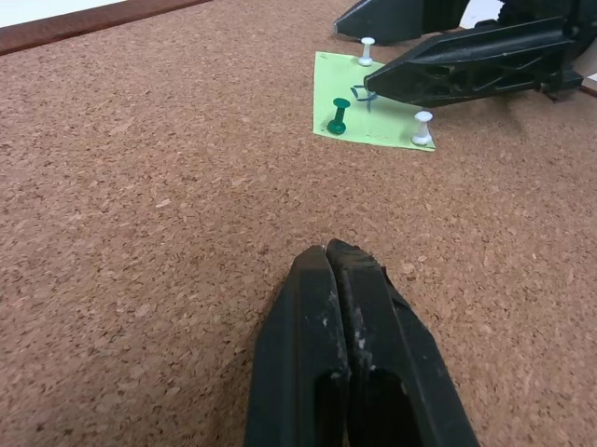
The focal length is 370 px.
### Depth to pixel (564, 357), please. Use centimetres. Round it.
Roughly 10cm

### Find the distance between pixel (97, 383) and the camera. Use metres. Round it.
Roughly 0.08m

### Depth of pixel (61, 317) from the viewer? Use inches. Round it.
Roughly 3in

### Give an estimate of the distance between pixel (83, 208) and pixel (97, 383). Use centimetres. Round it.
Roughly 5cm

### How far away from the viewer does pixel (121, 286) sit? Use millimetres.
Roughly 93mm

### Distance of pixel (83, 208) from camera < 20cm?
Yep

